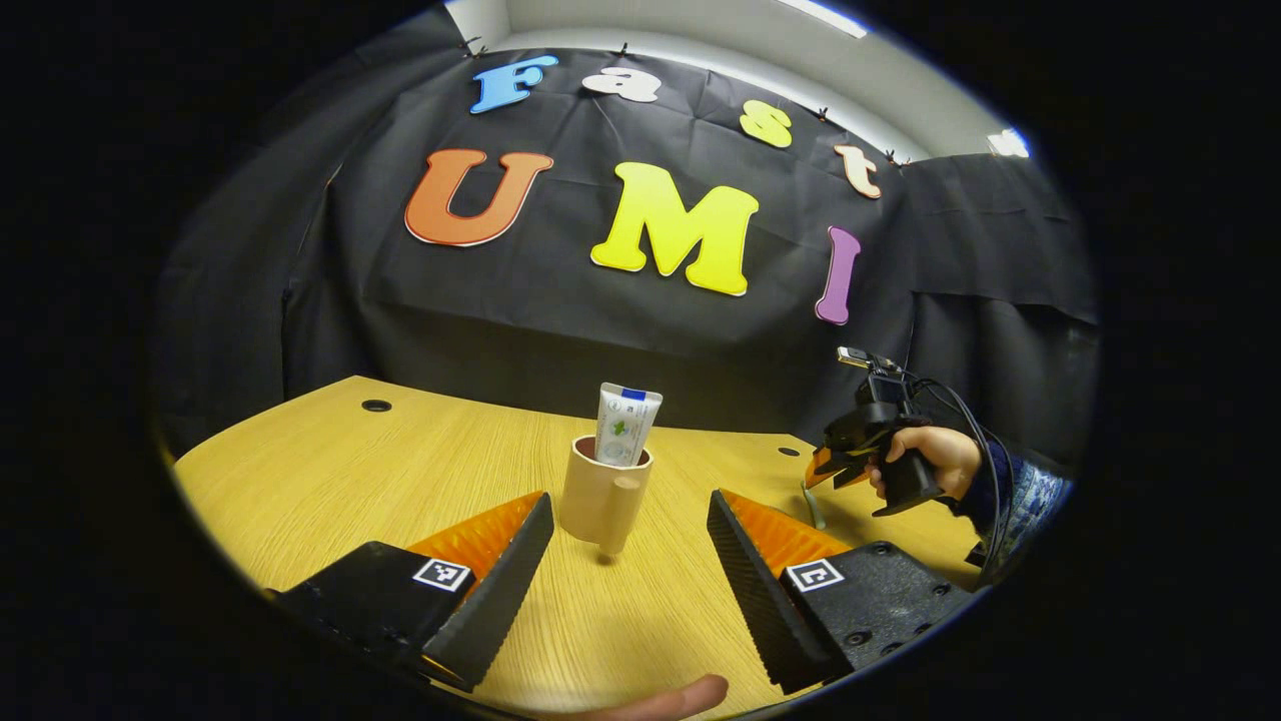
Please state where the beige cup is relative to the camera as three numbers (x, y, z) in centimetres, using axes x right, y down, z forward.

[-2.8, 11.9, 24.4]

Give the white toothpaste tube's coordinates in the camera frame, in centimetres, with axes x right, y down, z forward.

[-0.6, 3.5, 24.0]

